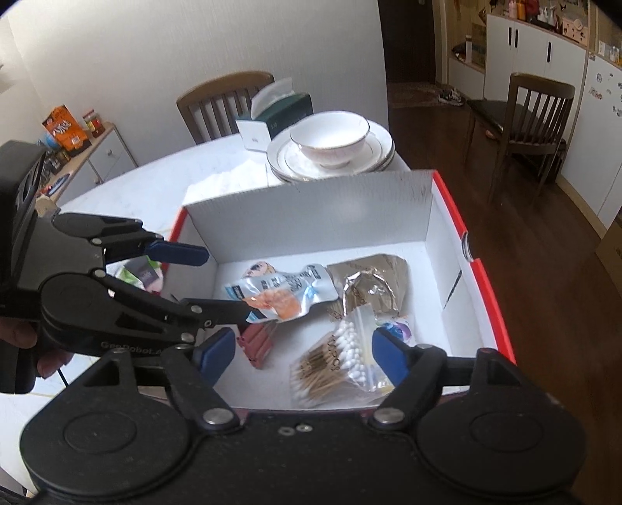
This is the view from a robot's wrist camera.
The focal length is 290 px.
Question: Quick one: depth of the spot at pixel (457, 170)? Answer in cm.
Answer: 152.3 cm

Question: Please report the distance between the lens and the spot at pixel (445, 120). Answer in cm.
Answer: 191.5 cm

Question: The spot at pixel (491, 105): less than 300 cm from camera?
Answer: yes

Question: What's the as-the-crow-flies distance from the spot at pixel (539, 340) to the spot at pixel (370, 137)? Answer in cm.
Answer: 106.9 cm

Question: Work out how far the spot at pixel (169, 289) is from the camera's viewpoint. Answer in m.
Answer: 0.255 m

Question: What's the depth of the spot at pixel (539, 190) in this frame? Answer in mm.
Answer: 1215 mm

